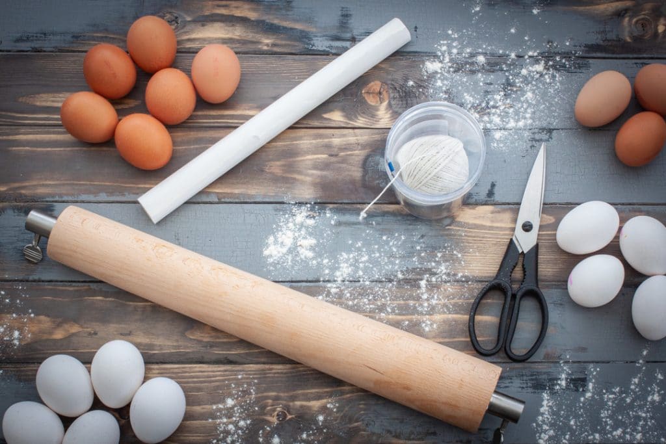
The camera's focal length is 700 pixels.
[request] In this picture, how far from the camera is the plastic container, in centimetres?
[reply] The estimated depth of the plastic container from the camera is 60.7 centimetres.
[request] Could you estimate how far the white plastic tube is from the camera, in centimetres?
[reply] The white plastic tube has a depth from the camera of 59.7 centimetres.
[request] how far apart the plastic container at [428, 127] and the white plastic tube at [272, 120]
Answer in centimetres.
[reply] From the plastic container at [428, 127] to the white plastic tube at [272, 120] it is 13.5 centimetres.
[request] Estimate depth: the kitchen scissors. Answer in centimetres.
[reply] The estimated depth of the kitchen scissors from the camera is 58.3 centimetres.
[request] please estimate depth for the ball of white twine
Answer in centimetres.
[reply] The ball of white twine has a depth from the camera of 55.8 centimetres.
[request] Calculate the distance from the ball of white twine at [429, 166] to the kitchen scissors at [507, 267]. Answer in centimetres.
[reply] The distance from the ball of white twine at [429, 166] to the kitchen scissors at [507, 267] is 10.9 centimetres.
